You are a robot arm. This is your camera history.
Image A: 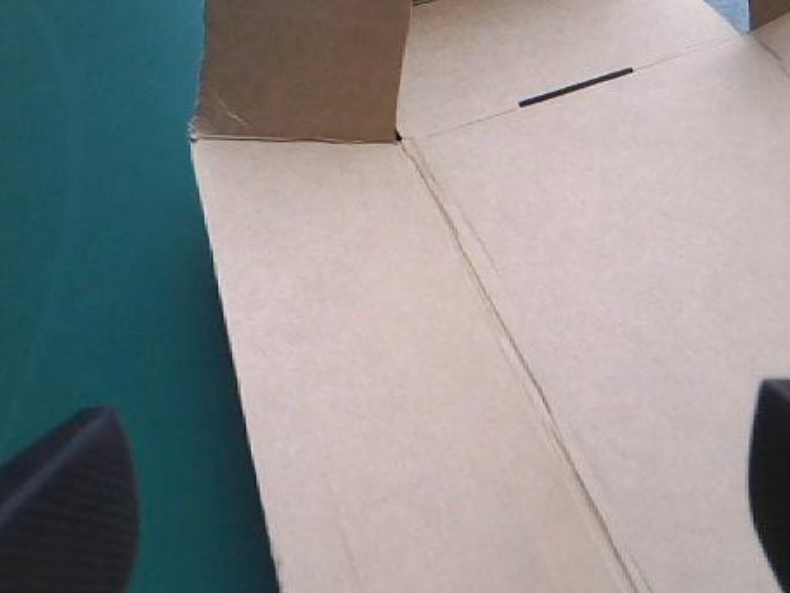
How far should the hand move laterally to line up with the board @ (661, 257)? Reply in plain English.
Estimate: 0.091 metres to the right.
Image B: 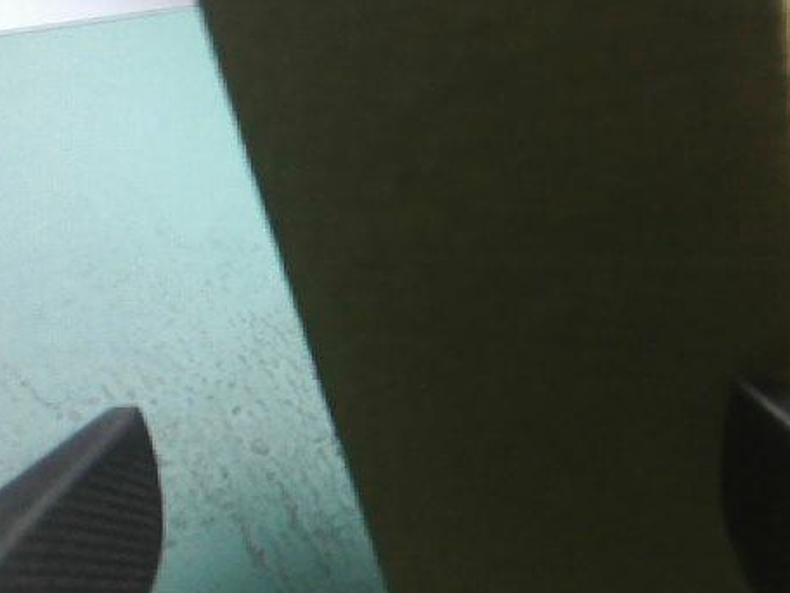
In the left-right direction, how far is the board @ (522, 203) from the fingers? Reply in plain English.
Roughly 0.012 metres to the right for the board @ (522, 203).
